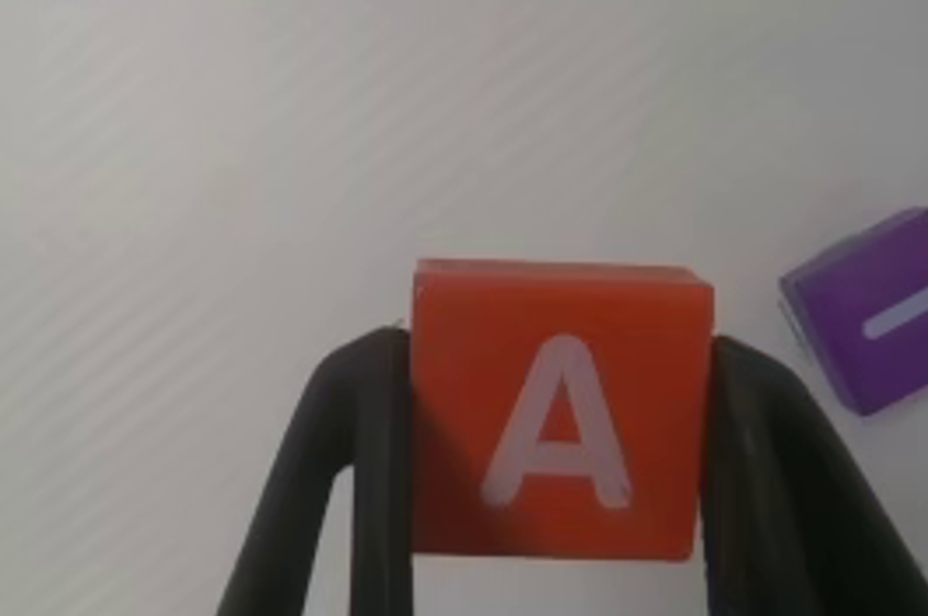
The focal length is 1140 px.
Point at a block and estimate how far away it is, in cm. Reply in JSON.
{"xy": [558, 355], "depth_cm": 11.3}
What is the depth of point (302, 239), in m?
0.224
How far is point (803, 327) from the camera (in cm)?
22.0
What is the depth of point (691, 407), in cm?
11.5
